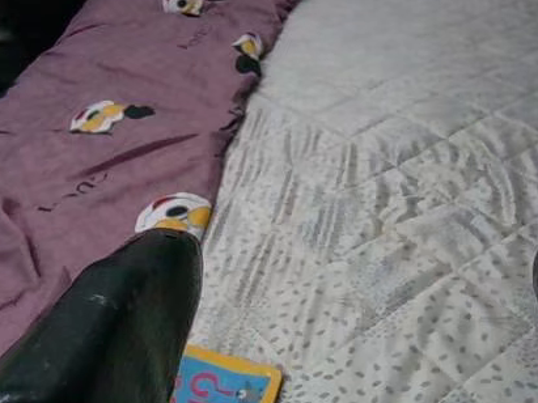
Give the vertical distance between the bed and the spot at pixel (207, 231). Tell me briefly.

It's 0.0 centimeters up.

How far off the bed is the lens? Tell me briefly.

The camera is at 40.7 centimeters.

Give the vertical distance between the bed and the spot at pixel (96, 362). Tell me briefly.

Its height is 35.8 centimeters.

